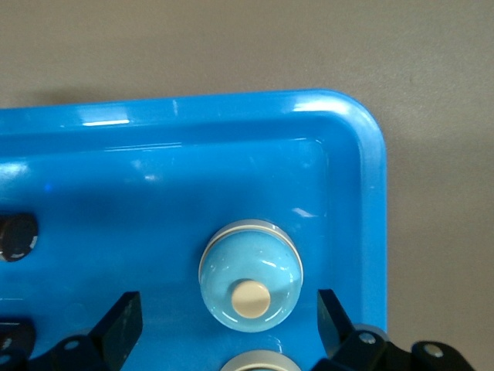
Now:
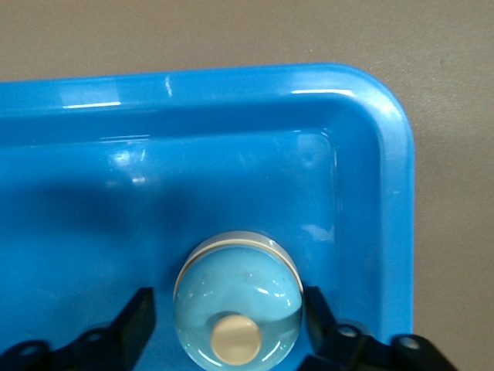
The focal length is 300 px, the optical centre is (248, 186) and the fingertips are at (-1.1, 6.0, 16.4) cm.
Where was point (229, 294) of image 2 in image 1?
[244, 266]
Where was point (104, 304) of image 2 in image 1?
[141, 280]
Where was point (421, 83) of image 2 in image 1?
[394, 96]
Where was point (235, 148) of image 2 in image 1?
[244, 153]
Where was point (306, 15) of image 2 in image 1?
[302, 42]
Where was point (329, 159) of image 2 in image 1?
[323, 161]
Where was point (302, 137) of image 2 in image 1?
[301, 144]
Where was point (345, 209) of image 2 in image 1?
[335, 200]
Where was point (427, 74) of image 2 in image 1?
[399, 89]
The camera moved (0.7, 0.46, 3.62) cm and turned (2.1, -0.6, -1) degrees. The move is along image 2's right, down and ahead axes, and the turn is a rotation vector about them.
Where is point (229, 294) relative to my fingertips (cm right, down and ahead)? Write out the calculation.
Match in image 1: (244, 266)
Lens distortion: small
Corrected for the turn = (244, 266) rotated by (-2.1, 0.6, 1) degrees = (246, 278)
Parallax in x = 246 - 229 = 17 px
Pixels from centre = 246 - 248 = -2 px
Depth = (focal length * move right - pixels from centre * move ahead) / parallax = (300 * 0.7 - (-2) * 3.62) / 17 = (210 - (-7.24)) / 17 = 217.24 / 17 = 12.8 cm
Right of the camera = (x - centre x) * depth / focal length = (229 - 248) * 12.8 / 300 = -0.8 cm
Down from the camera = (y - centre y) * depth / focal length = (294 - 186) * 12.8 / 300 = 4.6 cm
From the fingertips = (right, down, depth) - fingertips = (-0.8, 4.6, 12.8) - (-1.1, 6.0, 16.4) = (0.3, -1.4, -3.6) cm
Is that point where the fingertips would close? maybe
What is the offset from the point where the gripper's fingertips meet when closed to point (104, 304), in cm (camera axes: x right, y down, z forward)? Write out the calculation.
Match in image 1: (141, 280)
Lens distortion: small
Corrected for the turn = (141, 280) rotated by (-2.1, 0.6, 1) degrees = (142, 290)
Parallax in x = 142 - 104 = 38 px
Pixels from centre = 142 - 248 = -106 px
Depth = (focal length * move right - pixels from centre * move ahead) / parallax = (300 * 0.7 - (-106) * 3.62) / 38 = (210 - (-383.72)) / 38 = 593.72 / 38 = 15.6 cm
Right of the camera = (x - centre x) * depth / focal length = (104 - 248) * 15.6 / 300 = -7.5 cm
Down from the camera = (y - centre y) * depth / focal length = (304 - 186) * 15.6 / 300 = 6.1 cm
From the fingertips = (right, down, depth) - fingertips = (-7.5, 6.1, 15.6) - (-1.1, 6.0, 16.4) = (-6.4, 0.1, -0.8) cm
Is that point where the fingertips would close? no
